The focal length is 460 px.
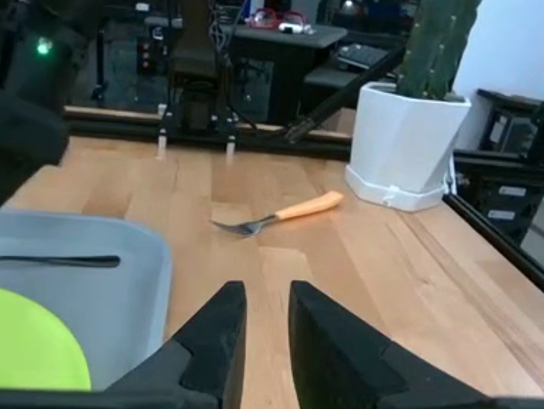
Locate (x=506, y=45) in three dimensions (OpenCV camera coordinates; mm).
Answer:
(1415, -968, 3001)

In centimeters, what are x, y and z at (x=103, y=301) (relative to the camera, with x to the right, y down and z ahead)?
(-13.8, 7.9, 36.2)

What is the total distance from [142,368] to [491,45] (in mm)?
3408

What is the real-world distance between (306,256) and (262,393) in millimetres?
200

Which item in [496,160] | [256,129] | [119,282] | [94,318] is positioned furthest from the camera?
[496,160]

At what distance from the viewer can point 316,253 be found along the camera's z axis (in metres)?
0.50

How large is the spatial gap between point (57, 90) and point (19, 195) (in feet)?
0.84

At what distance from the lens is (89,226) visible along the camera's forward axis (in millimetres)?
427

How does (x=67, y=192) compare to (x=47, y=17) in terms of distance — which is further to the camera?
(x=67, y=192)

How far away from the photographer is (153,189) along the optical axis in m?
0.58

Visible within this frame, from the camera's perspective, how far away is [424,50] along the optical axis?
0.60m

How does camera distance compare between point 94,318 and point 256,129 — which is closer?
point 94,318

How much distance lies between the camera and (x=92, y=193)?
1.777 feet

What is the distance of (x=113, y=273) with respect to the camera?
1.300ft

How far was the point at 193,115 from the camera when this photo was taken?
73.2 cm

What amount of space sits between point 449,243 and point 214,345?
0.55 meters

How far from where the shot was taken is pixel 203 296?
0.40 meters

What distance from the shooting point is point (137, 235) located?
1.398ft

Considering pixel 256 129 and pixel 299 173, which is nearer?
pixel 299 173

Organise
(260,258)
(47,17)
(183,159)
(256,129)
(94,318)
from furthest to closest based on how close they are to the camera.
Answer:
(256,129)
(183,159)
(260,258)
(94,318)
(47,17)

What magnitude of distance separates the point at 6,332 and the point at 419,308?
0.35 m

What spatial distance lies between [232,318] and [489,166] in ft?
2.79

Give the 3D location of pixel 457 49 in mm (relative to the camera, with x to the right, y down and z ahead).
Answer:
(228, -192, 606)
